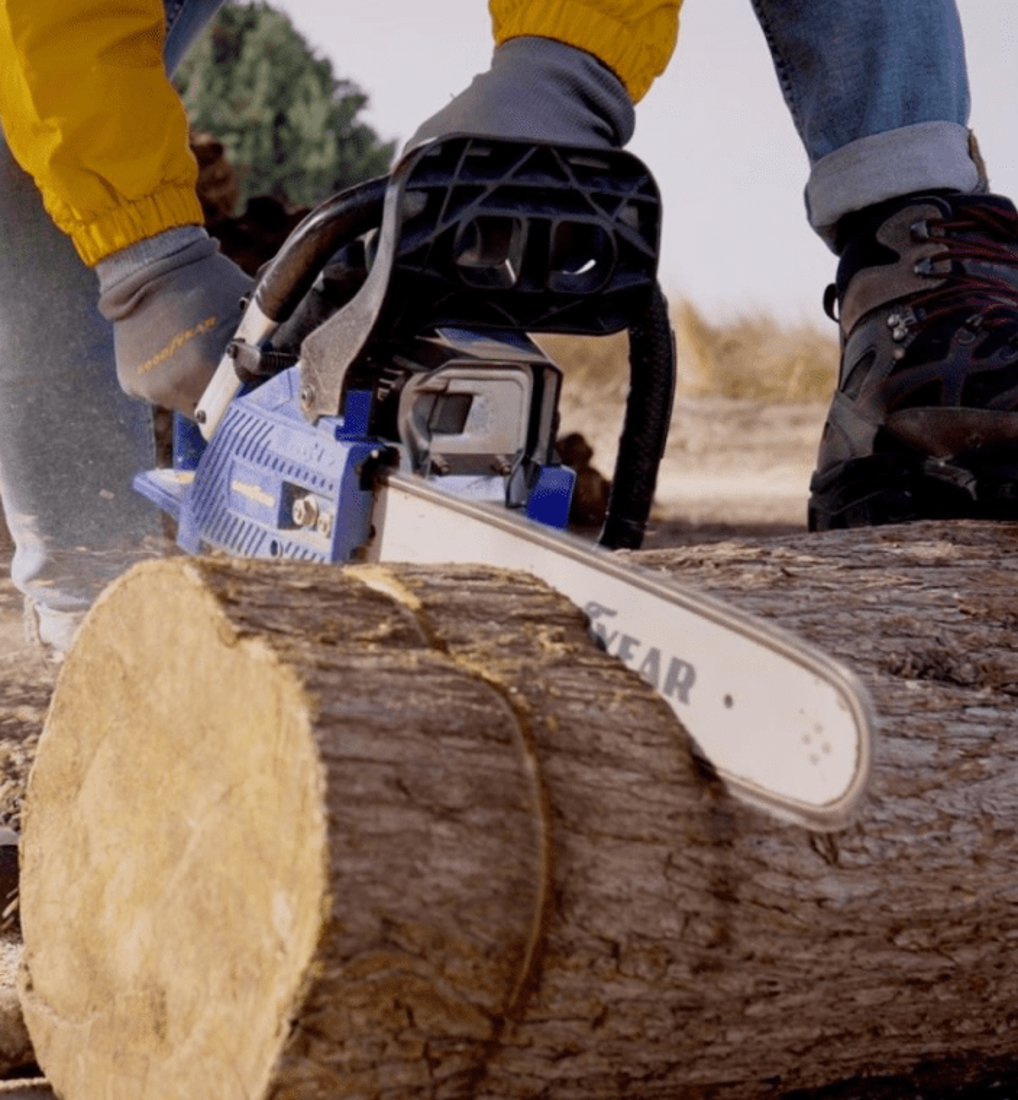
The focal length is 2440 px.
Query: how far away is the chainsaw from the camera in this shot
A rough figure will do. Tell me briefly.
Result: It's about 5 feet away.
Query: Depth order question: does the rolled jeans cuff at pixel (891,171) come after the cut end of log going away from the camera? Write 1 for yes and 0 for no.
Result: 1
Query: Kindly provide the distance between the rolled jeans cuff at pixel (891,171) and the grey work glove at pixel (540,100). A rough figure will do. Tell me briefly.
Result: Around 1 foot.
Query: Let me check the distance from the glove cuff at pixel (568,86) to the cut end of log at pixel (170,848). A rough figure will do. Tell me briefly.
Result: Around 2 feet, point to point.
